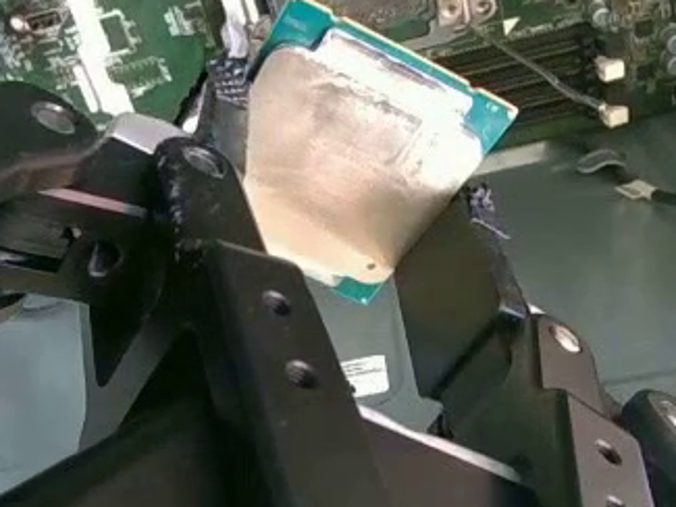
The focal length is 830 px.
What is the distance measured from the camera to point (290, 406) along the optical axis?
75 mm

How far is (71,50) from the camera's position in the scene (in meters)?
0.310

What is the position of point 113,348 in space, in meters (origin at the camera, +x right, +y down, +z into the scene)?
(-0.028, 0.012, 0.104)

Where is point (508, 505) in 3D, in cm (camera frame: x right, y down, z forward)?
(1.8, 2.7, 8.9)

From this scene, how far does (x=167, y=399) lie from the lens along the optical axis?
89 millimetres

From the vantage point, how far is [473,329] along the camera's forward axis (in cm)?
13.0

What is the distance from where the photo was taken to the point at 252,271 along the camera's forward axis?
9.0cm

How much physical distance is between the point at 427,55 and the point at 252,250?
238 mm

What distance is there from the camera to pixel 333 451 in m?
0.072

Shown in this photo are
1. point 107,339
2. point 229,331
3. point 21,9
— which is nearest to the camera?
point 229,331

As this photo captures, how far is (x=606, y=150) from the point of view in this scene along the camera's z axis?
327mm

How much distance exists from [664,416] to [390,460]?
47 mm

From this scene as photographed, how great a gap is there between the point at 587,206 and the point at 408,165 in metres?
0.183

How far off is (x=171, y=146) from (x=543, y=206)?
227 millimetres

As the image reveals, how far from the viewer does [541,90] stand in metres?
0.325

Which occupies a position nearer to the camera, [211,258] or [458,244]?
[211,258]

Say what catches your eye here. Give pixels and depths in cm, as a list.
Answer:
- cpu [352, 150]: 14.4 cm

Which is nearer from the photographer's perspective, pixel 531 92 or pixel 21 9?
pixel 21 9
